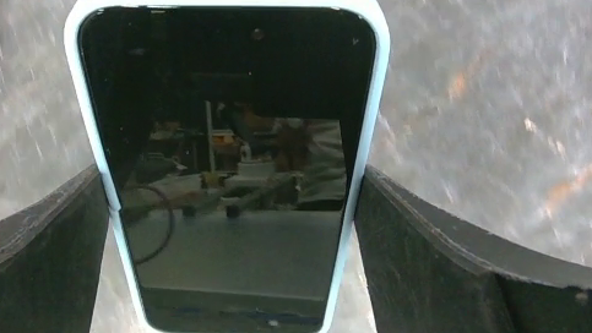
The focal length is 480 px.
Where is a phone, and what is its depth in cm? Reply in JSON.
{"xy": [229, 91], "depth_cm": 12.0}
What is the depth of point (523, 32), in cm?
35.9
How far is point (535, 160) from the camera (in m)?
0.336
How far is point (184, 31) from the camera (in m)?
0.111
